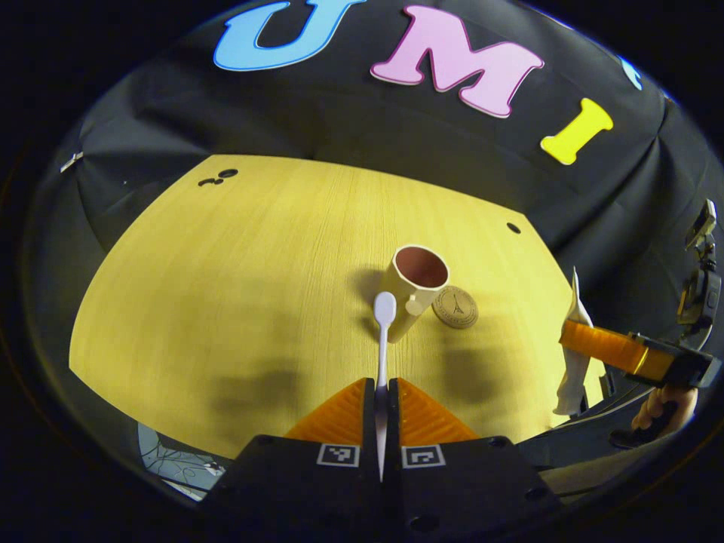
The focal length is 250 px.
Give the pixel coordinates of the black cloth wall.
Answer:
[356, 136]

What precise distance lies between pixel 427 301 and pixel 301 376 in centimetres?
18.6

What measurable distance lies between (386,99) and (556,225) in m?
0.744

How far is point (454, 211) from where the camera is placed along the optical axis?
0.590 m

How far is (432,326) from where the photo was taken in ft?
1.127

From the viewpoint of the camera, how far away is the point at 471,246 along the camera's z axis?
1.651 feet

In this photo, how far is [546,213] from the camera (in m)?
0.633

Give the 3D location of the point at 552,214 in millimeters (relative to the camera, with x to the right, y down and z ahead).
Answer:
(653, -234, 625)

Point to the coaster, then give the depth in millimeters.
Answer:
(454, 307), 374 millimeters

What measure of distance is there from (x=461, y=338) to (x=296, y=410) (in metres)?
0.264

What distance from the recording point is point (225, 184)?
479mm

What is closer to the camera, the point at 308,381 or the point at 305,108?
the point at 308,381

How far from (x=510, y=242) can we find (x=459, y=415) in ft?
1.708

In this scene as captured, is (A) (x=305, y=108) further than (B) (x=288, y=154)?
No

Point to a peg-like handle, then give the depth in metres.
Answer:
[412, 304], 0.249 metres

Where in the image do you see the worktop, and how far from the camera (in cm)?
(227, 286), 31.8 cm

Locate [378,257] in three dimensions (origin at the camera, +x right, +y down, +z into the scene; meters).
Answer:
(0.028, -0.028, 0.418)

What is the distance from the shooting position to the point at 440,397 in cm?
26.8

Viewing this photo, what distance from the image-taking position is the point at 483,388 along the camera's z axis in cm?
28.3

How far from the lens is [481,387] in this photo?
0.933 feet

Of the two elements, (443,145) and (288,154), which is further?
(288,154)
